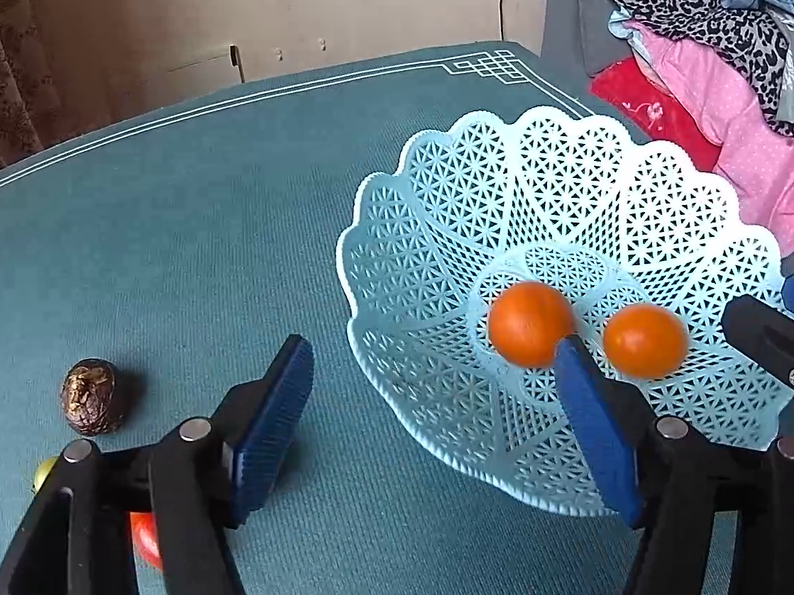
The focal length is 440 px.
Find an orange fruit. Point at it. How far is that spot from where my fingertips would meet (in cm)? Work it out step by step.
Where the fingertips would meet: pixel (429, 346), depth ≈ 13.1 cm
Orange fruit: pixel (531, 315), depth ≈ 17.3 cm
Forward = object depth - fingertip depth = 17.3 - 13.1 = 4.2 cm
Right of the fingertips ≈ 4.2 cm
Down from the fingertips ≈ -0.1 cm
Distance = sqrt(forward^2 + right^2 + down^2) = sqrt(4.2^2 + 4.2^2 + (-0.1)^2) = 5.9 cm
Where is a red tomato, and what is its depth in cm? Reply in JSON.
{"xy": [145, 540], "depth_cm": 10.7}
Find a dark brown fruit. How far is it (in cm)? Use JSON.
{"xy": [89, 392], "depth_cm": 14.8}
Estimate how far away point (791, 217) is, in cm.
83.3
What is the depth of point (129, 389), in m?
0.173
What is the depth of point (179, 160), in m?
0.305
